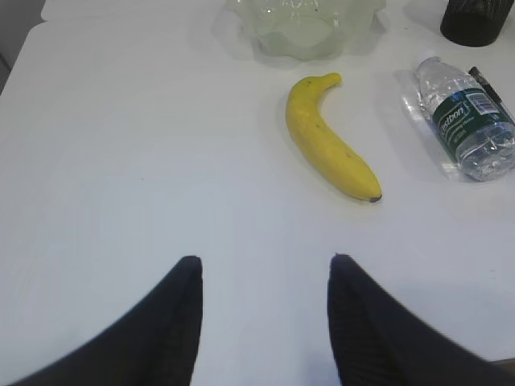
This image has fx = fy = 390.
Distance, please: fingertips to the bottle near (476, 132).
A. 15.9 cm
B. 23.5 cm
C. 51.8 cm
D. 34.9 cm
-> D
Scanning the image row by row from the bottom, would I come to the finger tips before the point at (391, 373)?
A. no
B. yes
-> A
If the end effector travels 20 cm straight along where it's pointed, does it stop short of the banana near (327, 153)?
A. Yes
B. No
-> A
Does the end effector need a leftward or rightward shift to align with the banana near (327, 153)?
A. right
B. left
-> A
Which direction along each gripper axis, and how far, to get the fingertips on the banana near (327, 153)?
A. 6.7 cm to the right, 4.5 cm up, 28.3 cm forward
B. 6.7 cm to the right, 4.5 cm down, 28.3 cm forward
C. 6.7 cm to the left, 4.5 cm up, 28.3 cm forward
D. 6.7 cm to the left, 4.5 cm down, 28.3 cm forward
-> B
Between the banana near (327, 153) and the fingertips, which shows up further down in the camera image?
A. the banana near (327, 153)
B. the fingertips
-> B
